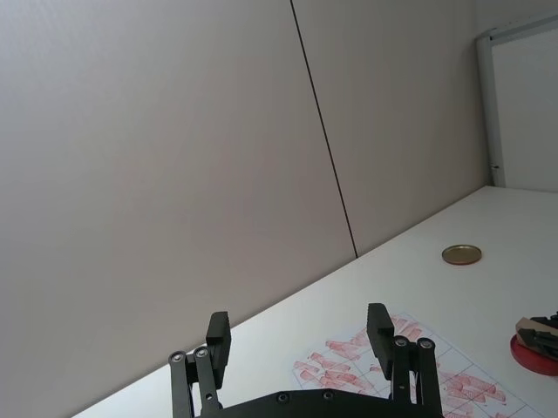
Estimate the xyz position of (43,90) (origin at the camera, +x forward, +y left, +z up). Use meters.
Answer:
(0.455, 0.318, 0.153)

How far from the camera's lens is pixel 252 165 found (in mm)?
600

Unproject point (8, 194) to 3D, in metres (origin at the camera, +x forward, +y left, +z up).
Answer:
(0.456, 0.365, 0.012)

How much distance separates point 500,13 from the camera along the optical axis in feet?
2.42

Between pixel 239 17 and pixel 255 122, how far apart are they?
0.550 ft

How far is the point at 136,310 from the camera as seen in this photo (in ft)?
1.80

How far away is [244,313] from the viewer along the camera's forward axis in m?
0.64

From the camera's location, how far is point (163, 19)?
0.51 meters

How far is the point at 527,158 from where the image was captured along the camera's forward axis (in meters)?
0.76

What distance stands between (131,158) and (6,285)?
0.24 meters

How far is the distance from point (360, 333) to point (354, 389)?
102 mm

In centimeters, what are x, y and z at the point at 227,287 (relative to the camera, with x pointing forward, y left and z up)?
(61.3, 9.4, -15.0)

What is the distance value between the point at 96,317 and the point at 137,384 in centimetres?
12.7

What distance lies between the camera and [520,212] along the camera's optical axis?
2.308 feet

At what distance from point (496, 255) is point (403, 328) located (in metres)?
0.24

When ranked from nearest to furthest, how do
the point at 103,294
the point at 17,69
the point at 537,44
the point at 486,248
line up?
the point at 17,69 < the point at 103,294 < the point at 486,248 < the point at 537,44

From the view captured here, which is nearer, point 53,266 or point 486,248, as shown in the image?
point 53,266

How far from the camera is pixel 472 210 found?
775mm

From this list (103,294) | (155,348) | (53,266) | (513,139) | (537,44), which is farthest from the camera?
(513,139)

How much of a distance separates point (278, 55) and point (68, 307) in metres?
0.52

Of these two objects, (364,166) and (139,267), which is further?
(364,166)

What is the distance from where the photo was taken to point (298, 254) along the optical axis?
26.27 inches

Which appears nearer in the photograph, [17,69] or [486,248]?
[17,69]
